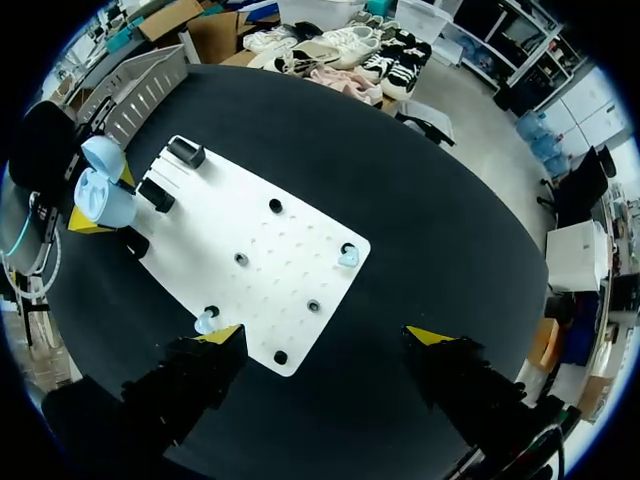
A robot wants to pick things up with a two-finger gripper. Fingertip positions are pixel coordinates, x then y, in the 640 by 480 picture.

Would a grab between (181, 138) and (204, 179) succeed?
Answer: Yes

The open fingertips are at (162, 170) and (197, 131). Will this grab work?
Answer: Yes

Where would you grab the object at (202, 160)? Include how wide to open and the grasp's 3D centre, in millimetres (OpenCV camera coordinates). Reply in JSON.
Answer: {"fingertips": [[179, 172], [202, 143]], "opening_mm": 44, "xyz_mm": [-158, -111, 196]}

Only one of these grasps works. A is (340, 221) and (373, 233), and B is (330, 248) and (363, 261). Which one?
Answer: B

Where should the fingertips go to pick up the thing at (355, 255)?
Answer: [[327, 249], [364, 263]]

